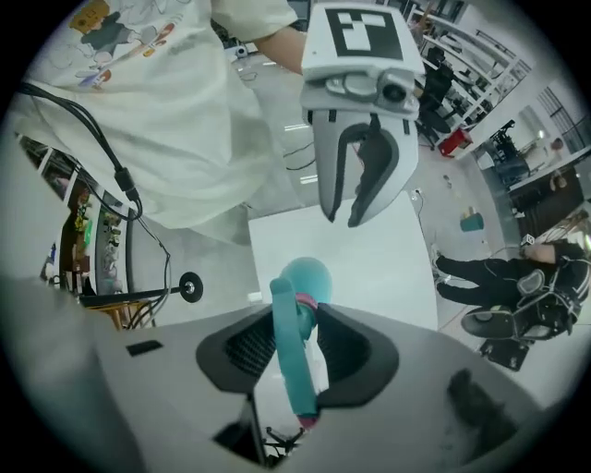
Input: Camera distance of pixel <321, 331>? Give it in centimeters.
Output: 9.5
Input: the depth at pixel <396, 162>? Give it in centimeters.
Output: 10.4
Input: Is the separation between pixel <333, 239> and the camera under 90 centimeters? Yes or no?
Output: yes
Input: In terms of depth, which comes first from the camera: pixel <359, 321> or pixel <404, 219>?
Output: pixel <359, 321>
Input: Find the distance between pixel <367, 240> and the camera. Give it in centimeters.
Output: 43.7
